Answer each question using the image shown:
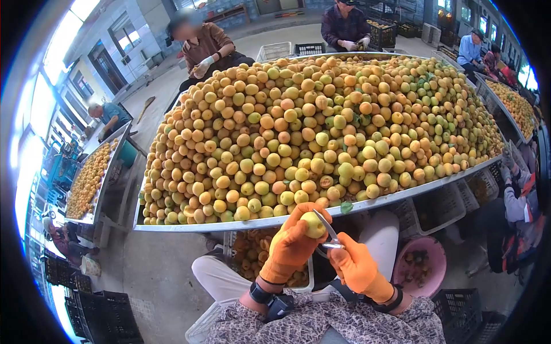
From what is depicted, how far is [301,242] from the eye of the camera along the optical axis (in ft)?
0.939

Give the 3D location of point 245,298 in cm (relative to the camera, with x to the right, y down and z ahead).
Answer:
(-7.5, 26.3, 28.7)

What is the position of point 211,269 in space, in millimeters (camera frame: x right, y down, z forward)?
(-219, 304, 452)

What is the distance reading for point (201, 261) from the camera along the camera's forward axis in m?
0.475

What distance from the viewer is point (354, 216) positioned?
0.713 m

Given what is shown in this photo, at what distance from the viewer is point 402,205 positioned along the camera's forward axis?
0.672 m

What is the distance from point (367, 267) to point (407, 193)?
0.349 meters

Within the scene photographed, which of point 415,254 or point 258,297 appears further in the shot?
point 415,254

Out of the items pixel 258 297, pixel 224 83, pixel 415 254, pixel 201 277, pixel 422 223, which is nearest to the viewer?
pixel 258 297

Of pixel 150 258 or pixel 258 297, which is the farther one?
pixel 150 258

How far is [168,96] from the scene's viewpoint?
1.975 metres

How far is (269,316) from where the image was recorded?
266 mm

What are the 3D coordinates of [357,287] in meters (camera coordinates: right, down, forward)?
(0.116, 0.180, 0.211)

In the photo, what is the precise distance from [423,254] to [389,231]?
1.586 ft

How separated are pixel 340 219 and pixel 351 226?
64 mm

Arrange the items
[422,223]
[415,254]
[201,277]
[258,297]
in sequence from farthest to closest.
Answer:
[422,223] > [415,254] > [201,277] > [258,297]

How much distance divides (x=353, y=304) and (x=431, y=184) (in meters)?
0.434

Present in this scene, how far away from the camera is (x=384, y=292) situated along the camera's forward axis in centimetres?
20.4

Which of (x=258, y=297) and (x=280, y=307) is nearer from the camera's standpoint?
(x=280, y=307)

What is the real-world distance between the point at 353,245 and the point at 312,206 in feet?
0.319

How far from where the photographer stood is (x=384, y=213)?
51.7 cm

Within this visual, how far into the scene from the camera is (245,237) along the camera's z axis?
2.436 feet

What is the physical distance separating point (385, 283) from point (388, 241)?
0.924 ft
